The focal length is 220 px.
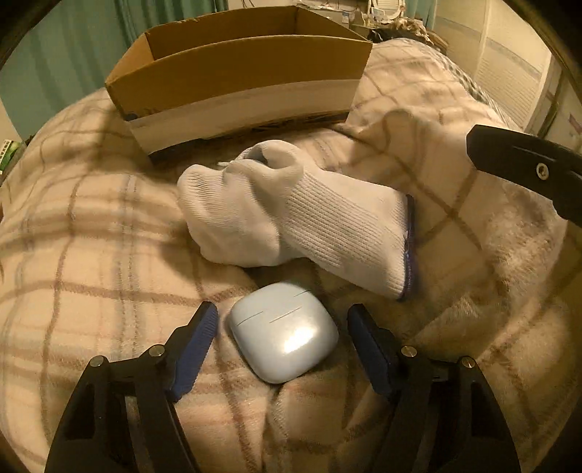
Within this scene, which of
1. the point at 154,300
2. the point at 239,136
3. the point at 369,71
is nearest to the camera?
the point at 154,300

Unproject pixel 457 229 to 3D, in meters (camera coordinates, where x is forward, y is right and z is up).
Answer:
(0.090, 0.091, 0.010)

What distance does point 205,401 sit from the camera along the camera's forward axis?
0.238ft

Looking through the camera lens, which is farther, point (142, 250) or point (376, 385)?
point (142, 250)

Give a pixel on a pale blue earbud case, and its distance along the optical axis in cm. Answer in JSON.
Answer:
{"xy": [284, 333], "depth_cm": 9.5}

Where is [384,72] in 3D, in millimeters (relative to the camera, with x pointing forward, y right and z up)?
(205, 136, 235)

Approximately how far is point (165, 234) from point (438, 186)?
0.578 ft

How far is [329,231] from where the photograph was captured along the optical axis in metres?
0.101

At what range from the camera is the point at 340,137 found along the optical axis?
191 mm

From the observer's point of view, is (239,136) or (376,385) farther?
(239,136)

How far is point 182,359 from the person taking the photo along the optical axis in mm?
69

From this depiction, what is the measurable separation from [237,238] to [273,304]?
0.036 m

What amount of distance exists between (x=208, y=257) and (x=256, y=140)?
0.127 metres

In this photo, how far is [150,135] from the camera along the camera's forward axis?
0.146 m

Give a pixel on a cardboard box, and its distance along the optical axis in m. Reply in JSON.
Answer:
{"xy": [236, 76], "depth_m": 0.127}

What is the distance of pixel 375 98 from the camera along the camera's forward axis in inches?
8.12

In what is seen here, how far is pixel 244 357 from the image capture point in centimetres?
9.5

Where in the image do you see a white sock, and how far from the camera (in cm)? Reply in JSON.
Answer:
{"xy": [298, 222], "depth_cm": 10.2}

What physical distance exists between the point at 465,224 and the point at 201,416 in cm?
15.1

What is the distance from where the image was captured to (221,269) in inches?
5.06
